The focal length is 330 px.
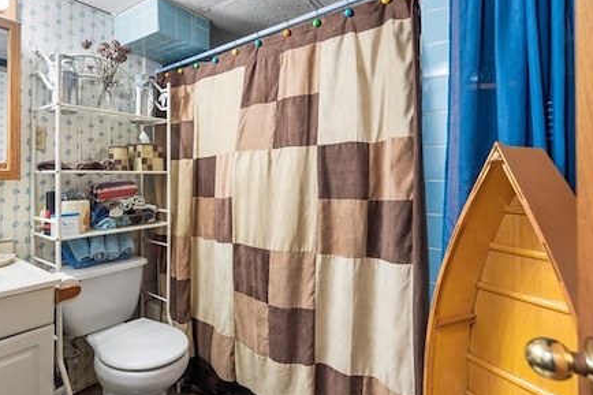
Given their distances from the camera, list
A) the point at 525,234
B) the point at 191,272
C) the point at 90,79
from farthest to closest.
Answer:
the point at 191,272, the point at 90,79, the point at 525,234

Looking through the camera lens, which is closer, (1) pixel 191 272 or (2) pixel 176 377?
(2) pixel 176 377

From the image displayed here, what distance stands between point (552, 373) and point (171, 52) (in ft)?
7.20

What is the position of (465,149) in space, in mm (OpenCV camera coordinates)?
(504, -150, 1112)

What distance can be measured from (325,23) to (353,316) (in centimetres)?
124

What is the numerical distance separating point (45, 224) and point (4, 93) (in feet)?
2.21

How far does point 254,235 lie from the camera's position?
1.64 meters

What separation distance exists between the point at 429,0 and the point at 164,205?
5.55 ft

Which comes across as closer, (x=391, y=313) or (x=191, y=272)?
(x=391, y=313)

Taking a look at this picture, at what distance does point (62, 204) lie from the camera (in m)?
1.42

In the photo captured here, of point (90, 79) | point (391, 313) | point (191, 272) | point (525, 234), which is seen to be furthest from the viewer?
point (191, 272)

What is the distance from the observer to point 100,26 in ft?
5.95

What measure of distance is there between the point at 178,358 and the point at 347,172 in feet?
3.70

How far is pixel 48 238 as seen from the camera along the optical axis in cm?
150

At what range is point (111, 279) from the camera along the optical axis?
66.1 inches

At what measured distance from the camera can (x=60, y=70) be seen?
55.5 inches

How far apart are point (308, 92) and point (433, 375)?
1.14 meters

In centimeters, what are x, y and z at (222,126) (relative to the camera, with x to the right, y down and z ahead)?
(-43, -40, 179)

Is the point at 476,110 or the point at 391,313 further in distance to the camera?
the point at 391,313

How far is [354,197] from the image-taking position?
1.40 metres

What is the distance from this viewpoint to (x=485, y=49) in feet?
3.65

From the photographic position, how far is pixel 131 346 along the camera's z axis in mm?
1500

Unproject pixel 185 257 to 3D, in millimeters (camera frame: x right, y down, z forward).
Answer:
(-679, 358, 1908)
